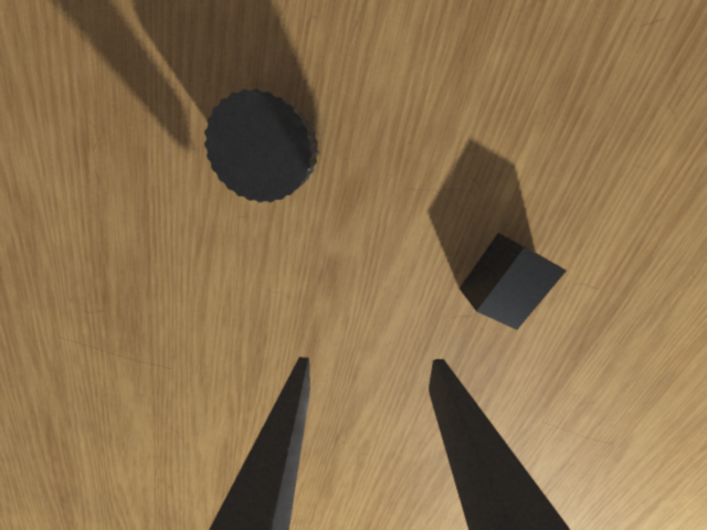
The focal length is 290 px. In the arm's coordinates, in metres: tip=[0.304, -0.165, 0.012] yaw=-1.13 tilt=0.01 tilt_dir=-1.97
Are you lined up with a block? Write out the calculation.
Block: at (509, 282)
Going straight down, the gripper lands at: (364, 309)
Offset right in the picture ≈ 0.062 m
Offset up in the picture ≈ 0.028 m
Picture right, in the arm's axes = (cos(yaw), sin(yaw)) = (cos(-1.13), sin(-1.13)) = (0.427, -0.904)
Picture up, in the arm's axes = (-sin(yaw), cos(yaw)) = (0.904, 0.427)
Move = offset right × picture right + offset up × picture up = 0.062 × (0.427, -0.904) + 0.028 × (0.904, 0.427) = (0.052, -0.044) m
Target = tip + move = (0.304, -0.165) + (0.052, -0.044) = (0.356, -0.209) m
Distance to move = √(0.052² + (-0.044)²) = 0.068 m
Lined up (within 0.02 m)? 0.068 ≥ 0.02, so no
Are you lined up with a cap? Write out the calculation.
Cap: at (260, 146)
Going straight down, the gripper lands at: (364, 309)
Offset right in the picture ≈ -0.042 m
Offset up in the picture ≈ 0.083 m
Picture right, in the arm's axes = (cos(yaw), sin(yaw)) = (cos(-1.13), sin(-1.13)) = (0.427, -0.904)
Picture up, in the arm's axes = (-sin(yaw), cos(yaw)) = (0.904, 0.427)
Move = offset right × picture right + offset up × picture up = -0.042 × (0.427, -0.904) + 0.083 × (0.904, 0.427) = (0.057, 0.073) m
Target = tip + move = (0.304, -0.165) + (0.057, 0.073) = (0.361, -0.092) m
Distance to move = √(0.057² + 0.073²) = 0.093 m
Lined up (within 0.02 m)? 0.093 ≥ 0.02, so no
